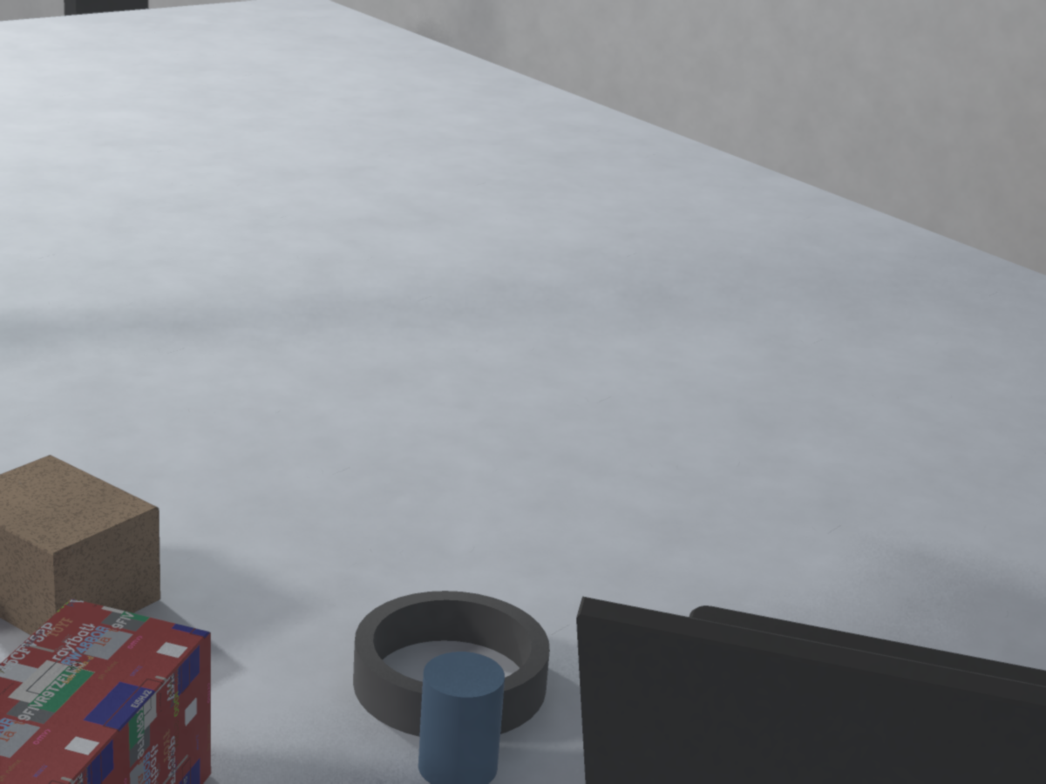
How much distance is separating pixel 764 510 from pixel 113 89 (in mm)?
1001

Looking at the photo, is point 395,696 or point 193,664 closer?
point 193,664

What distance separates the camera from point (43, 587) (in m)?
0.84

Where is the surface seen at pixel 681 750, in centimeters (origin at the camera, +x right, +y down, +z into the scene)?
(5.2, 11.8, 57.5)

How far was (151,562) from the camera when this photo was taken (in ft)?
2.90

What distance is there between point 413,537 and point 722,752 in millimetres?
429

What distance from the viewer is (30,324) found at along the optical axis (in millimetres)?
1213

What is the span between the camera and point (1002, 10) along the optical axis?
286.8cm

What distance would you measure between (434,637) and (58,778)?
27.0cm

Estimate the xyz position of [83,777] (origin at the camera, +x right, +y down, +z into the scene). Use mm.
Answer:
(-163, 143, 649)

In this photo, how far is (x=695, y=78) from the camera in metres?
3.23

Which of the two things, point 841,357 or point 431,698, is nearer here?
point 431,698

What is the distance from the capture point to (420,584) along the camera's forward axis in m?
0.93

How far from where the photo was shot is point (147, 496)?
99.9cm

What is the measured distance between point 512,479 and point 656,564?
12.2cm

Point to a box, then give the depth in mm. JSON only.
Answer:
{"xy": [72, 544], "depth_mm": 836}

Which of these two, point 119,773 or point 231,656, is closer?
point 119,773

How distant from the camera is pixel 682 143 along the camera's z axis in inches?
68.72
